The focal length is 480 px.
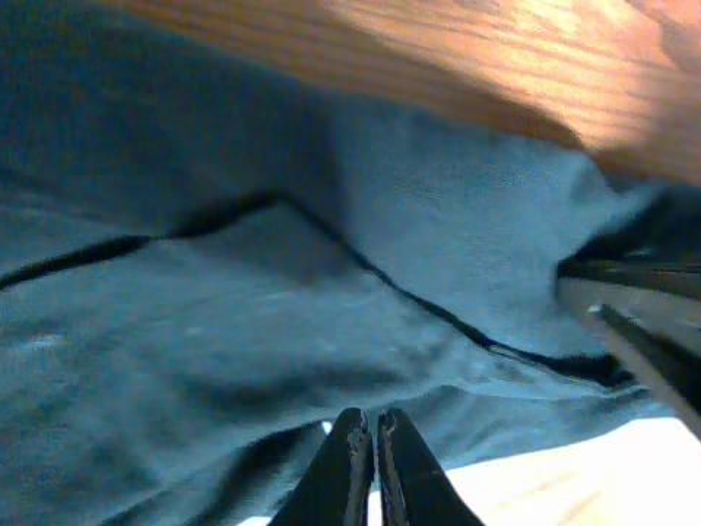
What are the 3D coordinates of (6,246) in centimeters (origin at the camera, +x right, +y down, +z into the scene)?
(-7.2, -0.4, 10.3)

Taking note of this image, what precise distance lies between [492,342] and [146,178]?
0.117 m

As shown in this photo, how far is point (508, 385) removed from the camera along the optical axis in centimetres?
16.4

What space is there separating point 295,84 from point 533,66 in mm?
73

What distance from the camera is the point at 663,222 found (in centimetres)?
16.6

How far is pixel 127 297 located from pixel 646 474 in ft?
0.916

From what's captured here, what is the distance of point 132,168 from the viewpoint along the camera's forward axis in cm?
10.7

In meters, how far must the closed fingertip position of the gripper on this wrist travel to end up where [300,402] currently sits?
0.046

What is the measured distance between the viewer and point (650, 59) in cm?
15.1

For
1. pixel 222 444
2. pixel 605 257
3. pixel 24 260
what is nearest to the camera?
pixel 24 260

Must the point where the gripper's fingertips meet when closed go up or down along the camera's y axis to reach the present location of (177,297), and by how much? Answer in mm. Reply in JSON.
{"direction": "up", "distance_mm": 26}

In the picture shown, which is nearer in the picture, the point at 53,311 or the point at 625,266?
the point at 53,311

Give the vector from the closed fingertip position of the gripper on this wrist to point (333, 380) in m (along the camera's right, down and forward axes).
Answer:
(-0.009, 0.001, 0.045)

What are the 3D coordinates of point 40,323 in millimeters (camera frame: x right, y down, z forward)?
(-69, 14, 109)

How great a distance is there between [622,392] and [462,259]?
0.105 m

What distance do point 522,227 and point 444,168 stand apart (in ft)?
0.114

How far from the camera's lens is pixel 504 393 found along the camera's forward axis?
0.169 m

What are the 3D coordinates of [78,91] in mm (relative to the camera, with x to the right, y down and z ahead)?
(-56, -35, 100)

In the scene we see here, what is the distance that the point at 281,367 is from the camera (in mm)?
134

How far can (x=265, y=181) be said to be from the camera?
0.387ft

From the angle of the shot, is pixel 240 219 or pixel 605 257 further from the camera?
pixel 605 257

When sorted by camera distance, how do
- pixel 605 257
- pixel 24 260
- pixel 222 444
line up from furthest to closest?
1. pixel 605 257
2. pixel 222 444
3. pixel 24 260

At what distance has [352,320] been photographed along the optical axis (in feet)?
0.442

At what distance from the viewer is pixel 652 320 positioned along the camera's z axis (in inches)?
5.93

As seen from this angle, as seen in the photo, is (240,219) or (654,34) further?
(654,34)

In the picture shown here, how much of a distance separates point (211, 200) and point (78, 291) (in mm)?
35

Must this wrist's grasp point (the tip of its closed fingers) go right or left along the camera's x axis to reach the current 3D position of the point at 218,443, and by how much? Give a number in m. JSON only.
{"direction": "left", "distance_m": 0.040}
